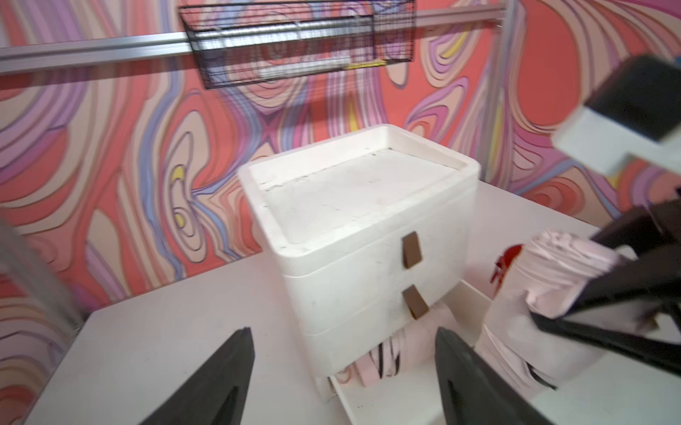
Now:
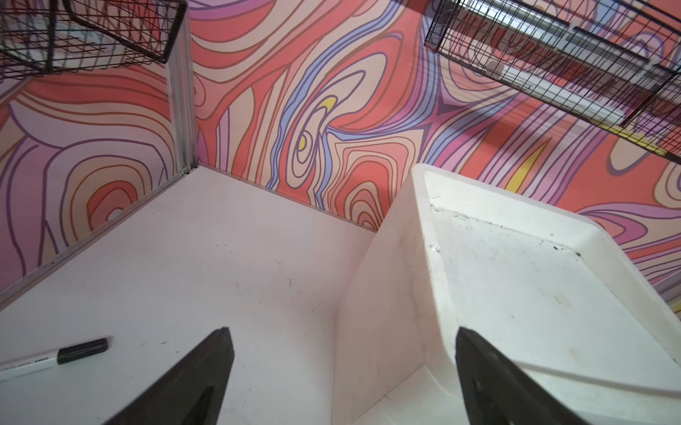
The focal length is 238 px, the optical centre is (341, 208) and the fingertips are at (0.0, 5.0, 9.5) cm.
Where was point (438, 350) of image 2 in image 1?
[278, 257]
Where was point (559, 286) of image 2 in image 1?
[373, 174]
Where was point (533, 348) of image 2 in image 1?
[350, 215]
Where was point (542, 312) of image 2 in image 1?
[358, 194]
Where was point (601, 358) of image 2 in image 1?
[397, 192]
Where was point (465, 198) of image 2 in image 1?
[294, 165]
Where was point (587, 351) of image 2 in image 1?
[387, 195]
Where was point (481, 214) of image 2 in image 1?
[313, 168]
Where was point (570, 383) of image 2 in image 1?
[366, 216]
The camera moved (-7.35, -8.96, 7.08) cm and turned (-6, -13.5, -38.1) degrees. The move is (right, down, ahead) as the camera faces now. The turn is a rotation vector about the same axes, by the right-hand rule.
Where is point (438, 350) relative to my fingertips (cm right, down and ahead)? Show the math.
Match in image 1: (278, 257)
Lens distortion: small
Corrected for the turn = (278, 257) rotated by (6, 13.5, 38.1) degrees = (324, 202)
Parallax in y = 202 - 350 = -148 px
Pixels from centre = 202 - 208 = -6 px
Depth = (focal length × move down - pixels from centre × move ahead) / parallax = (238 × (-8.96) - (-6) × 7.08) / (-148) = (-2132.48 - (-42.48)) / (-148) = -2090 / (-148) = 14.1 cm
Right of the camera ≈ 5.7 cm
Down from the camera ≈ 7.9 cm
Offset = (right, down, depth) - fingertips = (5.7, 7.9, 14.1) - (0.0, 5.0, 9.5) = (5.7, 2.9, 4.6) cm
Between the fingers? no
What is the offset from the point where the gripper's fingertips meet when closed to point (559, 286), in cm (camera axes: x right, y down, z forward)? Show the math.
Match in image 1: (373, 174)
Lens distortion: small
Corrected for the turn = (373, 174) rotated by (6, 13.5, 38.1) degrees = (454, 195)
Parallax in x = 454 - 559 = -105 px
Pixels from centre = 454 - 341 = 113 px
Depth = (focal length × move right - pixels from centre × move ahead) / parallax = (238 × (-7.35) - 113 × 7.08) / (-105) = (-1749.3 - 800.04) / (-105) = -2549.34 / (-105) = 24.3 cm
Right of the camera ≈ 22.2 cm
Down from the camera ≈ 7.5 cm
Offset = (right, down, depth) - fingertips = (22.2, 7.5, 24.3) - (0.0, 5.0, 9.5) = (22.2, 2.5, 14.8) cm
Between the fingers? no
